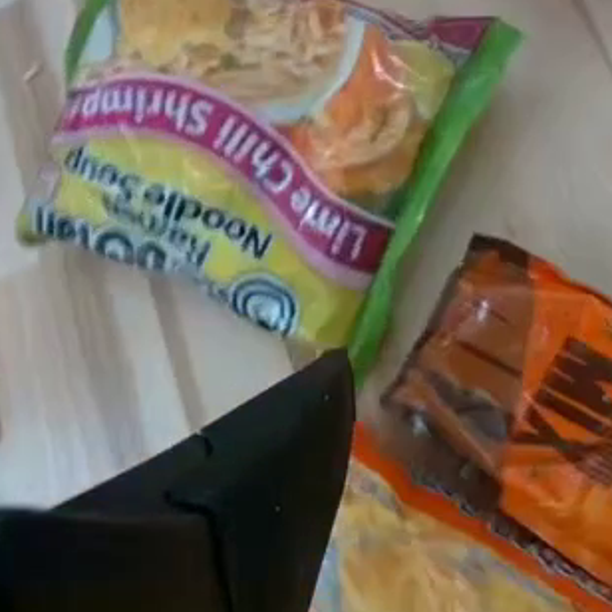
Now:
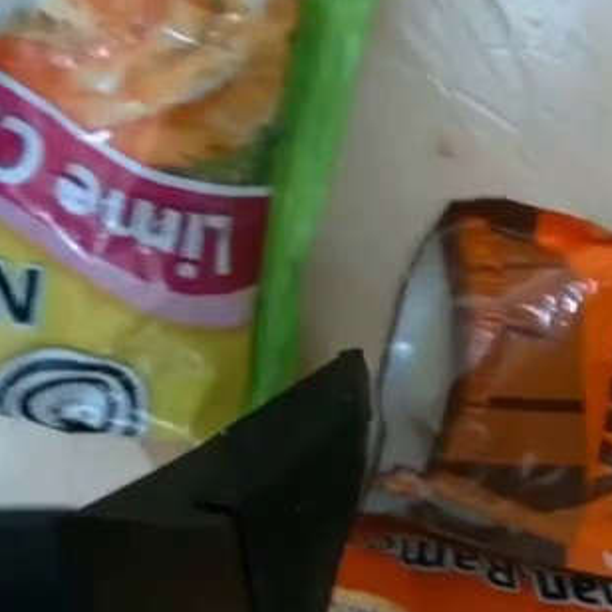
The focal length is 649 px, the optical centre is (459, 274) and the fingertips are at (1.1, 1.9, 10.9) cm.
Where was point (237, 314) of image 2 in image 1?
[357, 284]
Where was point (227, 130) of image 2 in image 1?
[376, 183]
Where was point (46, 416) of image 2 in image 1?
[251, 312]
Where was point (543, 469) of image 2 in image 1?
[484, 402]
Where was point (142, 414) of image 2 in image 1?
[293, 323]
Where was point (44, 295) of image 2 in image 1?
[270, 246]
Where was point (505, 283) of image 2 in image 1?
[489, 282]
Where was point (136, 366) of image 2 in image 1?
[298, 295]
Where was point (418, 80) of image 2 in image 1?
[505, 192]
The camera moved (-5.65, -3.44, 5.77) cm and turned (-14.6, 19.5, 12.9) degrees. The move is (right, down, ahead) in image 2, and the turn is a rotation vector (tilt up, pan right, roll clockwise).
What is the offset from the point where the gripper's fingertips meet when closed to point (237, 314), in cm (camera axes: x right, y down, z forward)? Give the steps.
Match in image 1: (357, 284)
Lens distortion: small
Without the rotation = (357, 284) rotated by (14.6, -19.5, -12.9) degrees = (88, 160)
Disparity in y = 160 - 314 = -154 px
Pixels from centre = 160 - 274 = -114 px
Depth = (focal length · move down - pixels from centre · move ahead) / disparity = (649 · (-3.44) - (-114) · 5.77) / (-154) = (-2232.56 - (-657.78)) / (-154) = -1574.78 / (-154) = 10.2 cm
Right of the camera = (x - centre x) · depth / focal length = (237 - 459) · 10.2 / 649 = -3.5 cm
Down from the camera = (y - centre y) · depth / focal length = (314 - 274) · 10.2 / 649 = 0.6 cm
From the fingertips = (right, down, depth) - fingertips = (-3.5, 0.6, 10.2) - (1.1, 1.9, 10.9) = (-4.6, -1.3, -0.7) cm
Between the fingers? maybe
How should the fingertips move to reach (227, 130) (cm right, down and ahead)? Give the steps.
Match in image 1: (376, 183)
Lens distortion: small
Without the rotation = (376, 183) rotated by (14.6, -19.5, -12.9) degrees = (72, 35)
Disparity in x = 72 - 227 = -155 px
Pixels from centre = 72 - 459 = -387 px
Depth = (focal length · move right - pixels from centre · move ahead) / disparity = (649 · (-5.65) - (-387) · 5.77) / (-155) = (-3666.85 - (-2232.99)) / (-155) = -1433.86 / (-155) = 9.3 cm
Right of the camera = (x - centre x) · depth / focal length = (227 - 459) · 9.3 / 649 = -3.3 cm
Down from the camera = (y - centre y) · depth / focal length = (130 - 274) · 9.3 / 649 = -2.1 cm
From the fingertips = (right, down, depth) - fingertips = (-3.3, -2.1, 9.3) - (1.1, 1.9, 10.9) = (-4.4, -4.0, -1.6) cm
Between the fingers? no
